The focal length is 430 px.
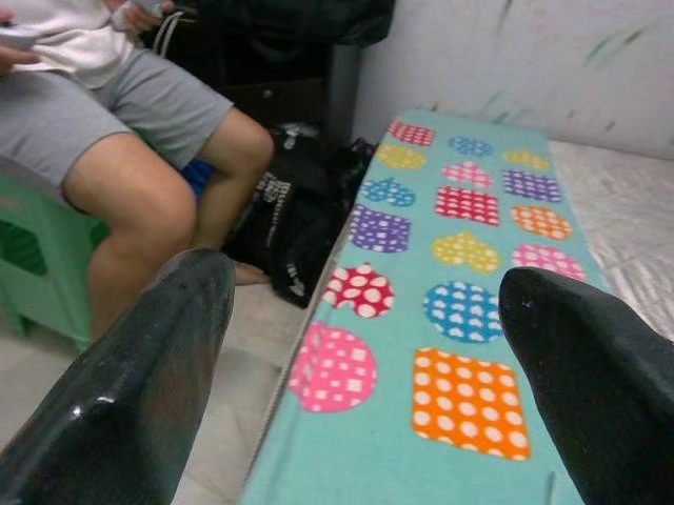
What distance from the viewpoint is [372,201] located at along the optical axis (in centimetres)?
88.2

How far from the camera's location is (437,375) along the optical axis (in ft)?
1.79

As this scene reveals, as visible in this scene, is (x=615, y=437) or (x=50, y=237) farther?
(x=50, y=237)

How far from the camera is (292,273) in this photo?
3.876 ft

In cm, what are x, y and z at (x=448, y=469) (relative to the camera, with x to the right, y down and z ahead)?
(11.3, 22.7, 44.4)

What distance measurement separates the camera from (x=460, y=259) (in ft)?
2.48

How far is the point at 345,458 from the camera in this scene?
1.466 feet

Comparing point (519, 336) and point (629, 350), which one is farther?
point (519, 336)

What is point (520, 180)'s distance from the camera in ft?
3.41

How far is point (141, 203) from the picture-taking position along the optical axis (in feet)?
1.99

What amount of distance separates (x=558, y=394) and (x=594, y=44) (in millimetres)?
1434

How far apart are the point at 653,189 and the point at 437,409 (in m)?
0.97

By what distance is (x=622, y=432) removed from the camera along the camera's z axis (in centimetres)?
6.2

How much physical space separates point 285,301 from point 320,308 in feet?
1.99

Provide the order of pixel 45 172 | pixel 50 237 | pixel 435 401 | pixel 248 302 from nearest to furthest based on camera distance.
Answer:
pixel 435 401 → pixel 45 172 → pixel 50 237 → pixel 248 302

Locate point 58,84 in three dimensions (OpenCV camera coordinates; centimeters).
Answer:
(-43.1, -25.9, 65.1)

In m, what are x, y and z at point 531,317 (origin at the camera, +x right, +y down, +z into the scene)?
(0.040, 0.013, 0.088)

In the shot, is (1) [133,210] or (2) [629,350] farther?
(1) [133,210]

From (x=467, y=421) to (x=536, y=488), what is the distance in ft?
0.30

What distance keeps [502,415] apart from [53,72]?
2.685 feet

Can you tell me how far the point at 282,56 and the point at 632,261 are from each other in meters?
0.87

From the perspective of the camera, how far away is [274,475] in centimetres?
42.6

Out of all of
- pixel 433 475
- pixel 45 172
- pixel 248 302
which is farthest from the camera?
pixel 248 302
